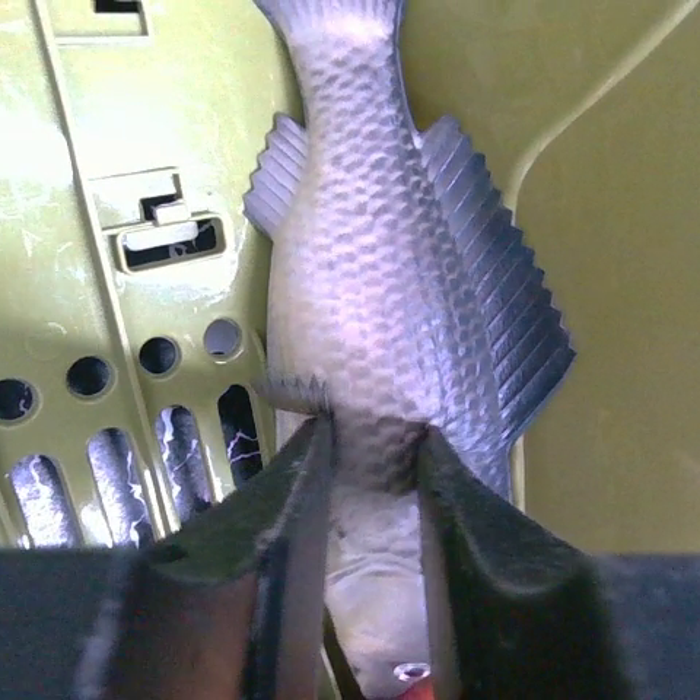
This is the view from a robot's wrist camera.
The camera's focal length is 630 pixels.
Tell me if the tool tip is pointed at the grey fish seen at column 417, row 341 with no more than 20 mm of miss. No
